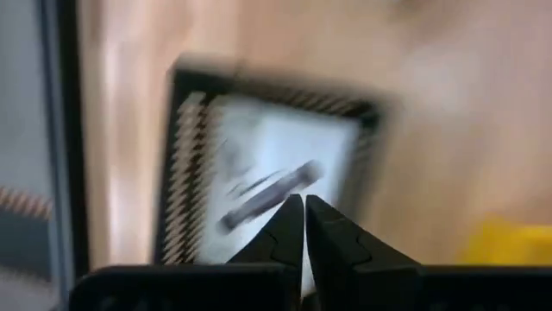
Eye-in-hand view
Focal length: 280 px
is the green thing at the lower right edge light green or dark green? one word Yellow
What distance is the spot near (185, 174) from the camera at in cm? Roughly is fine. The depth is 26 cm.
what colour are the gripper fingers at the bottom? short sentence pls The gripper fingers are black.
Which is nearer to us in this shot, the point at (303, 104) or the point at (115, 95)? It's the point at (303, 104).
How far from the spot near (185, 174) is the point at (190, 117) in cm? Roughly is fine. It comes to 5 cm.
From the viewpoint of this shot, is the point at (247, 104) under 45 cm away? Reply YES or NO. YES
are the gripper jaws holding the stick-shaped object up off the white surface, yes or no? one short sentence No, it's lying on the white surface.
